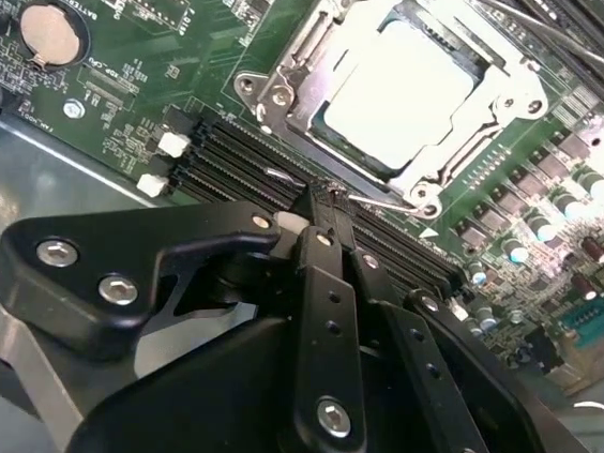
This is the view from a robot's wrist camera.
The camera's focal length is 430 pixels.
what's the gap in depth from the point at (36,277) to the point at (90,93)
approx. 9.8 cm

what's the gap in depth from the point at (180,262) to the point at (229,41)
approx. 6.3 cm

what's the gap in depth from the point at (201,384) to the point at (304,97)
approx. 9.0 cm

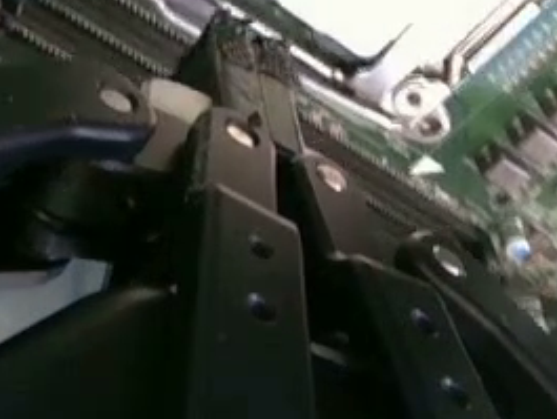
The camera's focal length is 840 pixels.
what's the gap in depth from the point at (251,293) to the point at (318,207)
approx. 3.1 cm

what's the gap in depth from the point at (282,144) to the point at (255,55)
approx. 2.1 cm

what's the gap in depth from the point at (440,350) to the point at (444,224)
approx. 12.9 cm

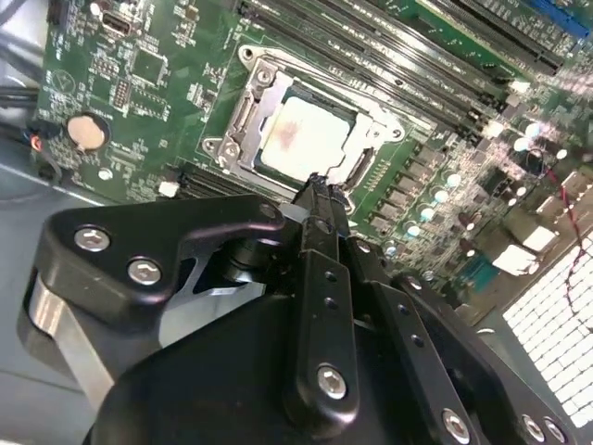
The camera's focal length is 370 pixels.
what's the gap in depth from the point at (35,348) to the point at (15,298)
approx. 7.8 cm

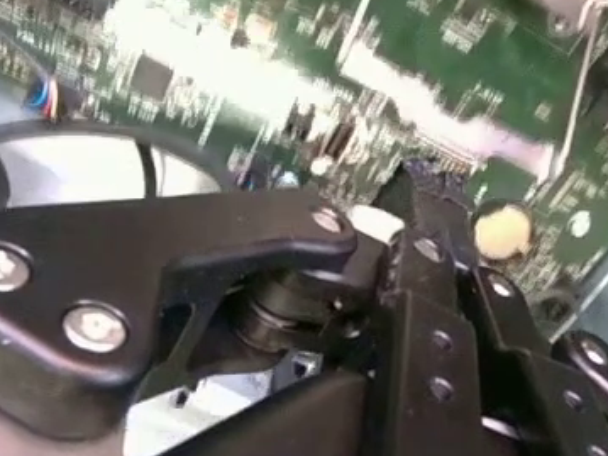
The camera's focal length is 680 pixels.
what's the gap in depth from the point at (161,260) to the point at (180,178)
approx. 15.6 cm

